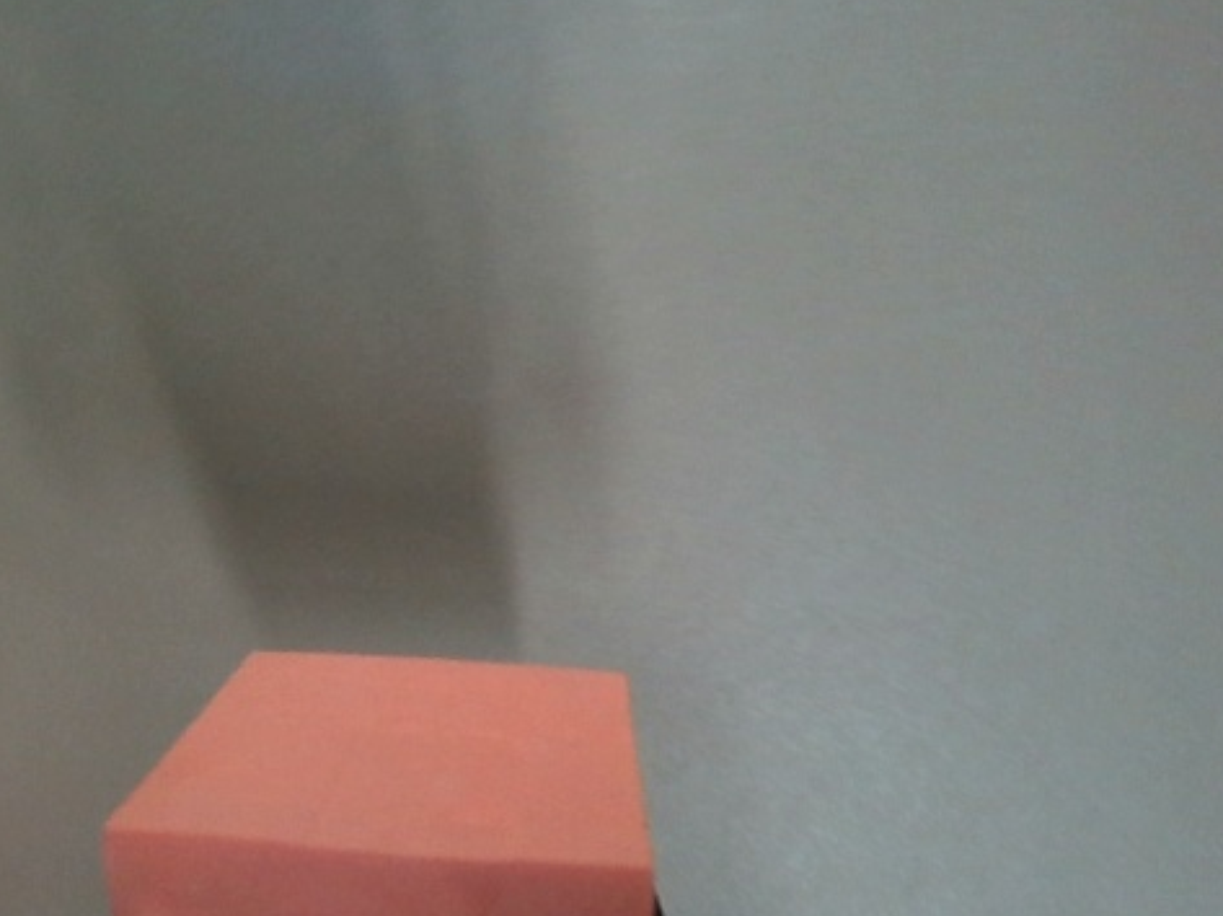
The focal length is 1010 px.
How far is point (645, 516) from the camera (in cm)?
24.5
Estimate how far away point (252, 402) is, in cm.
24.9
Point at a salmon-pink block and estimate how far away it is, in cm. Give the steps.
Position in the image: (381, 878)
Opposite edges: (115, 909), (652, 909)
Apparent size = 652 - 115 = 537 px
Actual size ~ 6.1 cm
Depth = focal length * actual size / apparent size = 1010 * 6.1 / 537 = 11.5 cm
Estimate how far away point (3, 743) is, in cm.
28.1
